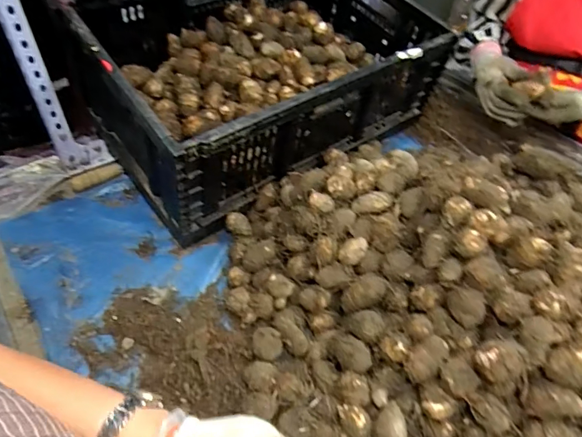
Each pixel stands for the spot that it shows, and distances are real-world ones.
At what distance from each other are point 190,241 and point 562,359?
51.9 centimetres

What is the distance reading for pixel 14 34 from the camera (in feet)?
2.119

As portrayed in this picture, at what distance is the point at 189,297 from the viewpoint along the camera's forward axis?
2.150 ft

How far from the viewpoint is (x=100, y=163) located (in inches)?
32.63

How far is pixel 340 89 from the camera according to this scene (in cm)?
66.5

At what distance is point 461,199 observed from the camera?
0.558m

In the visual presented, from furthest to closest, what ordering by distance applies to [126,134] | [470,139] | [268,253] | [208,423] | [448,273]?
1. [470,139]
2. [126,134]
3. [268,253]
4. [448,273]
5. [208,423]

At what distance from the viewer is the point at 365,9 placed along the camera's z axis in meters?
0.970

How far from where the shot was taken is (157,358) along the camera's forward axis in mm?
587

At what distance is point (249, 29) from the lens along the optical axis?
35.39 inches

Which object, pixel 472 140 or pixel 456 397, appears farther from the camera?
pixel 472 140

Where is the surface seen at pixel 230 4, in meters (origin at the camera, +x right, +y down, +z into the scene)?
(-0.128, -0.450, 0.905)

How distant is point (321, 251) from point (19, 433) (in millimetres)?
405

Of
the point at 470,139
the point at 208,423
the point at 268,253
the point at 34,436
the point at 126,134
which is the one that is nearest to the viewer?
the point at 34,436

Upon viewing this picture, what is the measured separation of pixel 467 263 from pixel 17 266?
0.644 metres

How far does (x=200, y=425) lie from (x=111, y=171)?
578 mm

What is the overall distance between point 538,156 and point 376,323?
1.087 feet

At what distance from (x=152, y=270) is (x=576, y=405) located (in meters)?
0.570

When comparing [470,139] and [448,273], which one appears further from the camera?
[470,139]

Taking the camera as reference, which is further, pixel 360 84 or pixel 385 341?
pixel 360 84

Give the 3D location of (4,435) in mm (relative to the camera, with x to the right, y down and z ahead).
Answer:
(-163, 123, 251)

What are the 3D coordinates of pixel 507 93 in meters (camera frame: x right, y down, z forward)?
(0.410, -0.238, 0.825)

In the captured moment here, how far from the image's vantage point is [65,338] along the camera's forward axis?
0.598 meters
